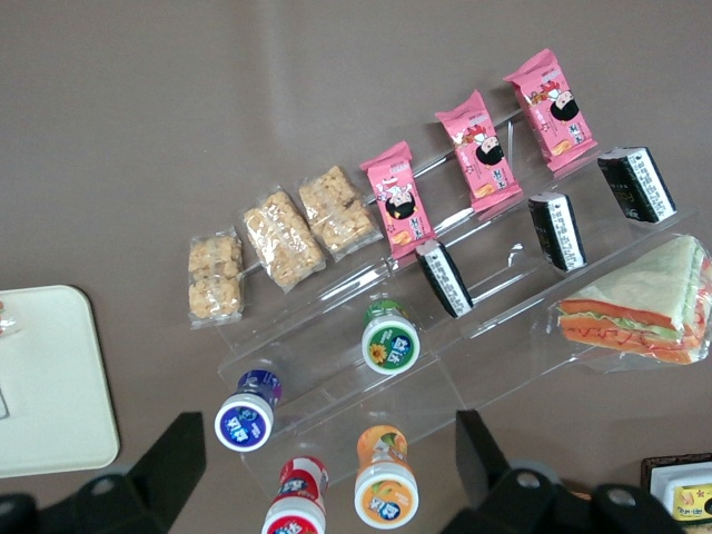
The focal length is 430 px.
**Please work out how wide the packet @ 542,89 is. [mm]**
53 mm

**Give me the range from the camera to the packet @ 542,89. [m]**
0.462 m

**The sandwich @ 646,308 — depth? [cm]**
33.0 cm

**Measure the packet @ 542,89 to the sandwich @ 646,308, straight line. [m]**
0.262 m

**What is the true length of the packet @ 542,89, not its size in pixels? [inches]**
4.8 in

